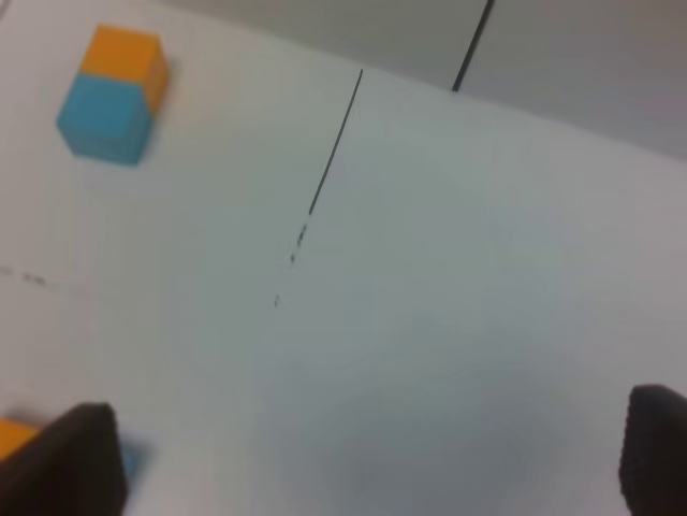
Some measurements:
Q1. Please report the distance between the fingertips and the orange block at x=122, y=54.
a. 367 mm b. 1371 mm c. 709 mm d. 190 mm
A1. a

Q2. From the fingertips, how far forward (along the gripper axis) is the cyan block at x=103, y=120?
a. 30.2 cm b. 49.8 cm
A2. a

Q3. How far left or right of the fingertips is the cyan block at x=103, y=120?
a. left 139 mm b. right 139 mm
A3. a

